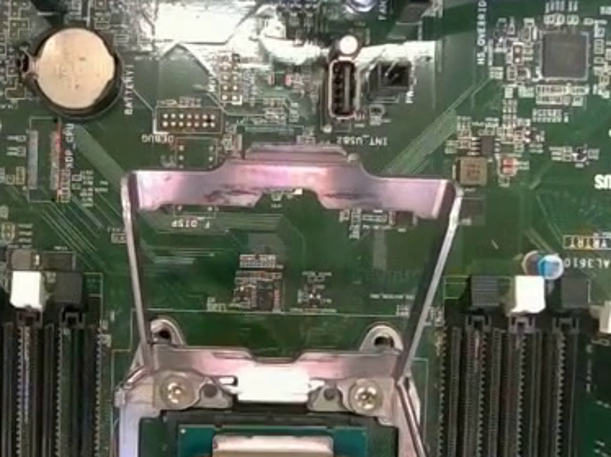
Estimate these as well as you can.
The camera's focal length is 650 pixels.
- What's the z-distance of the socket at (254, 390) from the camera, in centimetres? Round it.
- About 16 cm.
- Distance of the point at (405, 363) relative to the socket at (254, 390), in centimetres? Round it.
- It's about 4 cm.
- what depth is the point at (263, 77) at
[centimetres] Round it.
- Roughly 17 cm from the viewpoint.
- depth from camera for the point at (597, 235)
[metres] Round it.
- 0.18 m, roughly.
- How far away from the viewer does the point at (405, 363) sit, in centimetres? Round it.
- I'd estimate 16 cm.
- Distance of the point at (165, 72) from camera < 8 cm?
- No.
